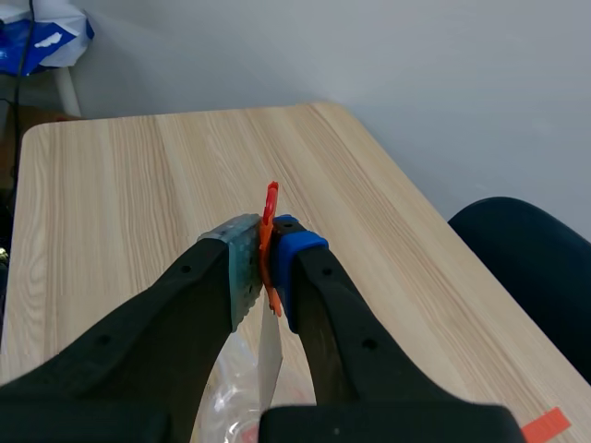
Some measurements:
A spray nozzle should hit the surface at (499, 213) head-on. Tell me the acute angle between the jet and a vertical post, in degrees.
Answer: 52
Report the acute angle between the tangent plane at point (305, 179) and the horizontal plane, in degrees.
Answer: 0
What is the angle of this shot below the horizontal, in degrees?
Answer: 46
